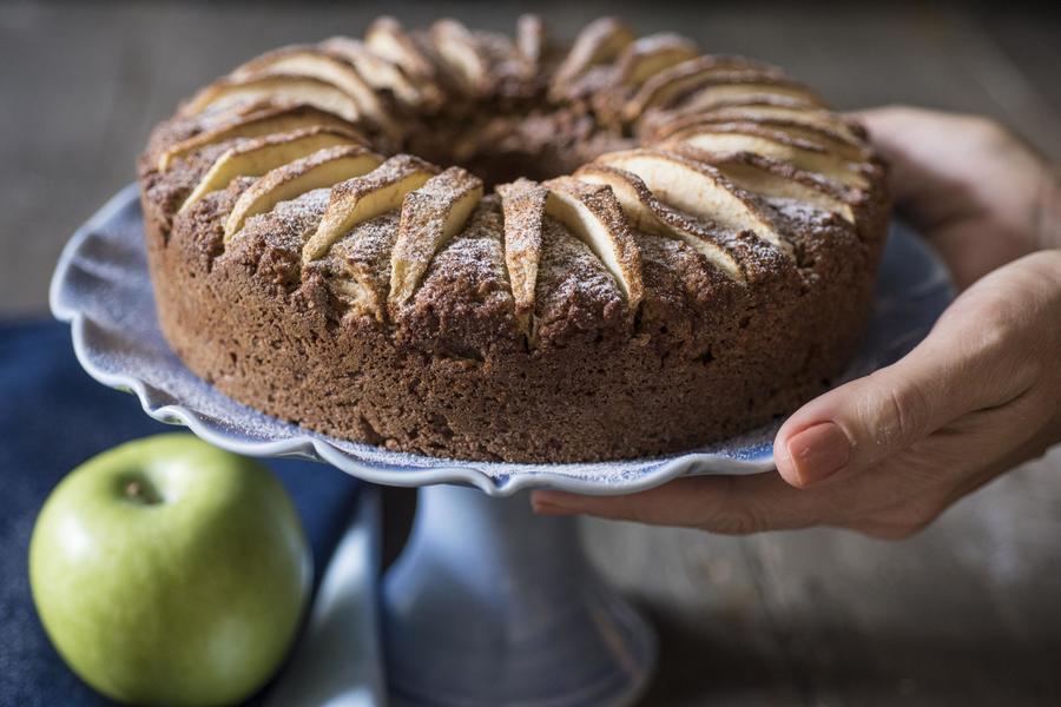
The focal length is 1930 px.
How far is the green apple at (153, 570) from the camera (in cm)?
60.6
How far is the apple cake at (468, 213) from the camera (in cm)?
57.0
